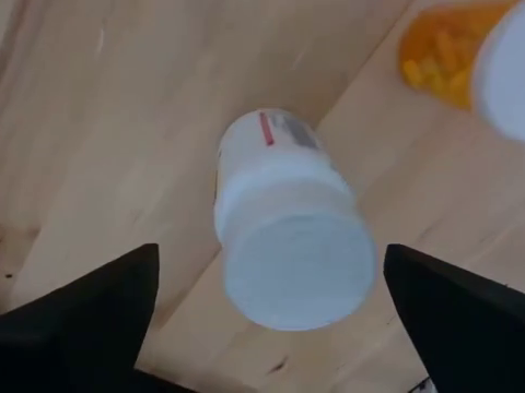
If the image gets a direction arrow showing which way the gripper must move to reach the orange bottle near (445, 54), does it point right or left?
right
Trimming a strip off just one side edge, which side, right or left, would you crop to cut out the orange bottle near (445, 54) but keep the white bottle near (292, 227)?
right
